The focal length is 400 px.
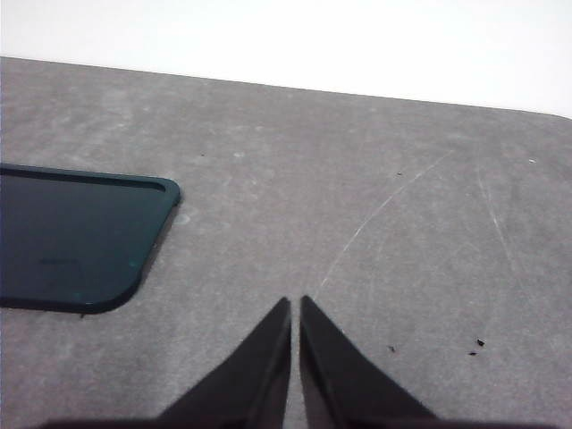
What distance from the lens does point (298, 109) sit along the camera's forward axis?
0.599 m

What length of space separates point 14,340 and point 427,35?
0.639 meters

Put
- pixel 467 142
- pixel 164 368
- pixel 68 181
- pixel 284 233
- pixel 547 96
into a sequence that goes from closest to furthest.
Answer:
pixel 164 368
pixel 284 233
pixel 68 181
pixel 467 142
pixel 547 96

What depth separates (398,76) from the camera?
0.659 m

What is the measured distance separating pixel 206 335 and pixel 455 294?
184 mm

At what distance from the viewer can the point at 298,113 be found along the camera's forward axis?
1.917 feet

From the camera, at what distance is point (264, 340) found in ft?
0.307

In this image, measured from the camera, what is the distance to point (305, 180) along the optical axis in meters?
0.424

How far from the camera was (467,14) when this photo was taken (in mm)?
607

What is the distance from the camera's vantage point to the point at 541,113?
70.0 centimetres

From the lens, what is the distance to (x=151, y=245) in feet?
0.999

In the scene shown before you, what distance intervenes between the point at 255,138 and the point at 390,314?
294mm

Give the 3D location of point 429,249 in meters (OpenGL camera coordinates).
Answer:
(0.117, -0.031, -0.347)

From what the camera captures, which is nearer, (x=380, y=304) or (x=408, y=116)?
(x=380, y=304)

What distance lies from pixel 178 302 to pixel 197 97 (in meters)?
0.403

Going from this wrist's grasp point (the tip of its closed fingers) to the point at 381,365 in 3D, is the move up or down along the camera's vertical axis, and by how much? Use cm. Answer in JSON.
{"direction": "down", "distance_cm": 6.2}

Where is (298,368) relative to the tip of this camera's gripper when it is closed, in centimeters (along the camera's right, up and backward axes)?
(0.2, -6.1, -11.3)

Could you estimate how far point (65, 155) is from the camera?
413 millimetres

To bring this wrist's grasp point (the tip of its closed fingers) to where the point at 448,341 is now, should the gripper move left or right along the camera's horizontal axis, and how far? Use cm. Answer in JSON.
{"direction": "right", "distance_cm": 10.1}

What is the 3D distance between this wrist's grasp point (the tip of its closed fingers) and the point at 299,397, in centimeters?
12.2

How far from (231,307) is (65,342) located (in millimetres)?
98

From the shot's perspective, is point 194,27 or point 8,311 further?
point 194,27

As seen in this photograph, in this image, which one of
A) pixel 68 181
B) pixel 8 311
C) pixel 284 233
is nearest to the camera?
pixel 8 311

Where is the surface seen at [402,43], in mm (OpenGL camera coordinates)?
(170, 265, -631)

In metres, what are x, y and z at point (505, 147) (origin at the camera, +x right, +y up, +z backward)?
(0.292, 0.090, -0.558)

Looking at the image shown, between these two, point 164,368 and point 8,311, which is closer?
point 164,368

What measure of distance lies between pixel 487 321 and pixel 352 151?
0.269 meters
